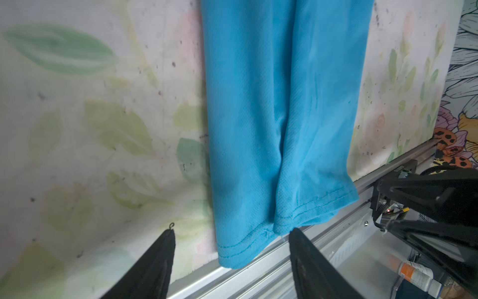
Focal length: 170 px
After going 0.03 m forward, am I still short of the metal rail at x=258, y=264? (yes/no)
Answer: Yes.
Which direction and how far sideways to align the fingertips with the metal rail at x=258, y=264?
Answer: 0.029 m to the right.
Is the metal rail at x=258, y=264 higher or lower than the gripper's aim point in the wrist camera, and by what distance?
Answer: 0.100 m down.
